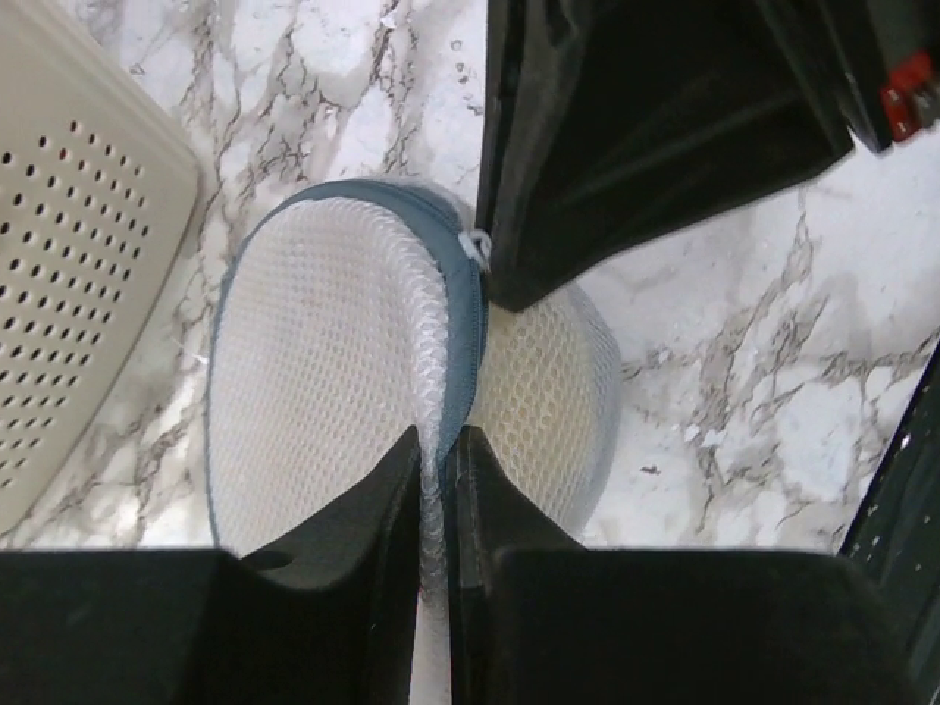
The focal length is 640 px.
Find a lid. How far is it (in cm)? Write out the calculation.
Pixel: (661, 109)
Endpoints: (483, 154), (843, 154)
Span in the image = 843 - 483 = 360 px
Real span ≈ 6.9 cm
Distance = focal length × real span / span in the image = 640 × 6.9 / 360 = 12.3 cm
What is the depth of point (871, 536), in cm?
29.0
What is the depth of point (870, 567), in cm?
29.0
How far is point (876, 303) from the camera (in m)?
0.300
